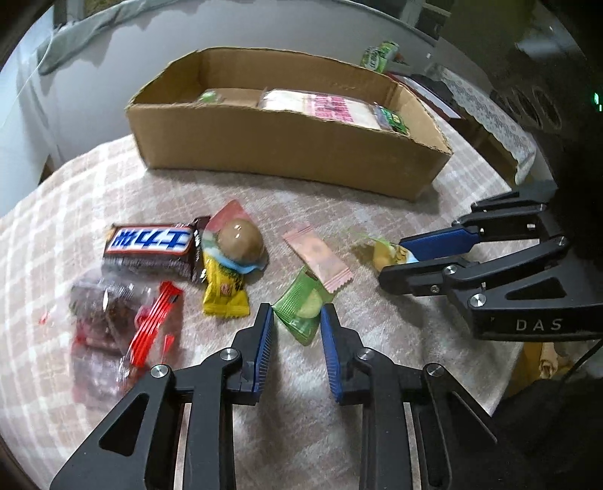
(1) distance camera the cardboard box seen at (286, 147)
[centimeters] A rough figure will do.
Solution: The cardboard box seen at (286, 147) sits 15 cm from the camera.
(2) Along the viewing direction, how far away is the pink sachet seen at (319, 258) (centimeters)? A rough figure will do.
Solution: The camera sees the pink sachet seen at (319, 258) at a depth of 15 cm.
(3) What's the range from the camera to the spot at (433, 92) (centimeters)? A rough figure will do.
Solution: The spot at (433, 92) is at a depth of 70 cm.
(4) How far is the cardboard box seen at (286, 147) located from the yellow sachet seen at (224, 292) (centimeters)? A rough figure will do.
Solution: The cardboard box seen at (286, 147) and the yellow sachet seen at (224, 292) sit about 10 cm from each other.
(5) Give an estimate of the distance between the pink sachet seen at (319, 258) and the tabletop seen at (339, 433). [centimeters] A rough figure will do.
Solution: The pink sachet seen at (319, 258) and the tabletop seen at (339, 433) are 11 cm apart.
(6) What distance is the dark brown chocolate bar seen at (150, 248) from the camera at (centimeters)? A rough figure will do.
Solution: The dark brown chocolate bar seen at (150, 248) sits 11 cm from the camera.
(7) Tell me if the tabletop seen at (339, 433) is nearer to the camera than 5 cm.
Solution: nope
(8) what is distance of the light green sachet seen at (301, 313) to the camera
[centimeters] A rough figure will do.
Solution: Relative to the camera, the light green sachet seen at (301, 313) sits at a depth of 12 cm.
